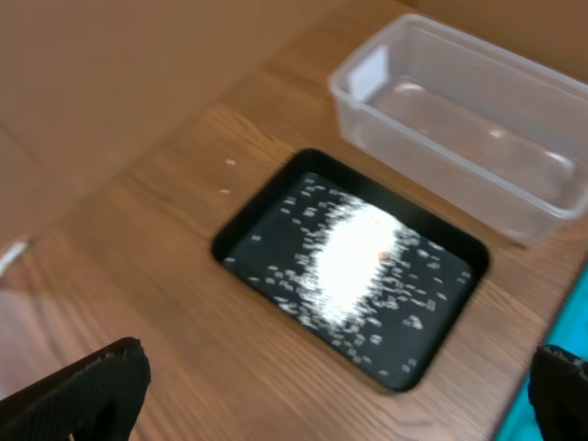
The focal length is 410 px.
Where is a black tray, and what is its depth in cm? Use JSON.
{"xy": [395, 360], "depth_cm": 41.5}
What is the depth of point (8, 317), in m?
0.46
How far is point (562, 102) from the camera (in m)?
0.48
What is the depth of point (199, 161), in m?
0.56
